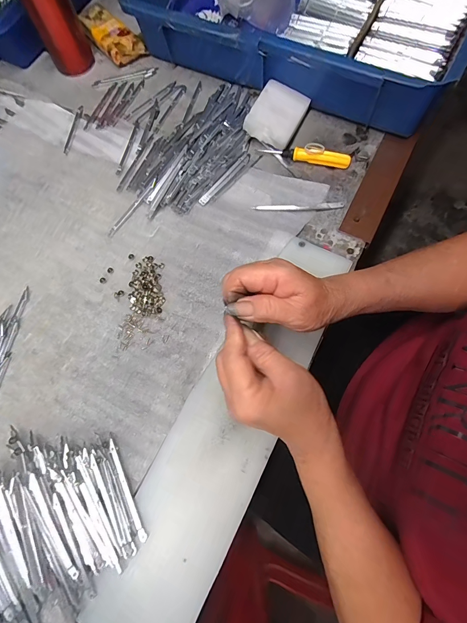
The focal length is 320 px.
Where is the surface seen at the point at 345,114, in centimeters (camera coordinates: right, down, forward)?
(14.2, -24.8, 40.5)

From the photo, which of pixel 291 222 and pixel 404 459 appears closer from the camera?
pixel 404 459

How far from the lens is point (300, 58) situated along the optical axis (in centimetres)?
36.2

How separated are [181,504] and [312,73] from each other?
0.473 meters

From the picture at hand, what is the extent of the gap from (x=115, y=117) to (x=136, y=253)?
8.56 inches

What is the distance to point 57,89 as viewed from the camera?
1.525 feet

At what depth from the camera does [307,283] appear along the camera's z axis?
25.7cm

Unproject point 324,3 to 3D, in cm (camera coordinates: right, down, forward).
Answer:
(11.6, -39.2, 40.8)

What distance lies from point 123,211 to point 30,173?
0.472ft

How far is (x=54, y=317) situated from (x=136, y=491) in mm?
204

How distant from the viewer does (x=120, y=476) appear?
0.300m

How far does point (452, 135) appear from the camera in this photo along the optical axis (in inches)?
42.32

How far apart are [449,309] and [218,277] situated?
234 mm

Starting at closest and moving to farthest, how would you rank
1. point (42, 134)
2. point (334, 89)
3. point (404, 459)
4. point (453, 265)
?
point (404, 459)
point (453, 265)
point (334, 89)
point (42, 134)

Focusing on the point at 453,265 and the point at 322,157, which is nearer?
the point at 453,265

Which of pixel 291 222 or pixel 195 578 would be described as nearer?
pixel 195 578

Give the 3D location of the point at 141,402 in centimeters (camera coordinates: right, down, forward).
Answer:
(-9.3, 9.1, 32.7)

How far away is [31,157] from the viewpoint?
42.7 centimetres

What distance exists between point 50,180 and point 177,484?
0.393 m

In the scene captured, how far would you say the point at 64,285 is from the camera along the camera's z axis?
373 millimetres

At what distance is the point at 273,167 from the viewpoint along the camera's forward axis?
0.405m

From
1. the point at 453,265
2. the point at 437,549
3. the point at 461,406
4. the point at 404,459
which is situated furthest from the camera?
the point at 453,265

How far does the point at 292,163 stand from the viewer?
1.328 ft
